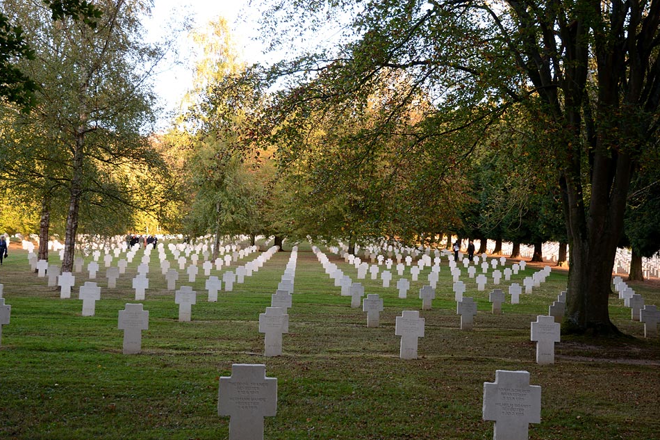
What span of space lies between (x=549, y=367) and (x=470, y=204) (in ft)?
133

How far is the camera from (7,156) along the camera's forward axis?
18638 mm

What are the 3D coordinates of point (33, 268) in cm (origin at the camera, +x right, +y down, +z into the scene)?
(-1275, 209, 2908)

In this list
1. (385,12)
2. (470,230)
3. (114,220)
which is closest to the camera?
(385,12)

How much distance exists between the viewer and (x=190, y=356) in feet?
35.2

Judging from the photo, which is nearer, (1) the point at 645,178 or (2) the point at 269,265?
(1) the point at 645,178

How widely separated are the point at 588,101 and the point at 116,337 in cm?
1045

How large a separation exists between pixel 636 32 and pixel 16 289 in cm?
1824

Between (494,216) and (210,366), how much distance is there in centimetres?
1767

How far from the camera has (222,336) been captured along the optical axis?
13.1 meters

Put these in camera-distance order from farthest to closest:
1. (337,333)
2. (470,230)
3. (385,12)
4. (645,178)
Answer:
(470,230) → (645,178) → (337,333) → (385,12)

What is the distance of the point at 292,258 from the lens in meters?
37.7

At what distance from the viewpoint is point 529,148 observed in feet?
41.9

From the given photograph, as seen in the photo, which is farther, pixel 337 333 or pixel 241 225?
pixel 241 225

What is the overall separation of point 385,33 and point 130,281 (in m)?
17.2

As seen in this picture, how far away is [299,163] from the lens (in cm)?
1437

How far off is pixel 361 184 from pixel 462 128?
105 inches

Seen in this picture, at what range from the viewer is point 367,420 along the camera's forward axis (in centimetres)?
742

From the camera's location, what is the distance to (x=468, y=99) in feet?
41.5

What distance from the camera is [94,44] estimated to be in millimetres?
19642

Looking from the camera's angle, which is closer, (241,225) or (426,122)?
(426,122)

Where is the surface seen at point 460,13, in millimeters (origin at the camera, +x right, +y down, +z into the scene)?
(2389, -3785, 12419)

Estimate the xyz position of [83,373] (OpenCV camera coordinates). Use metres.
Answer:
(-3.36, 2.09, 9.20)
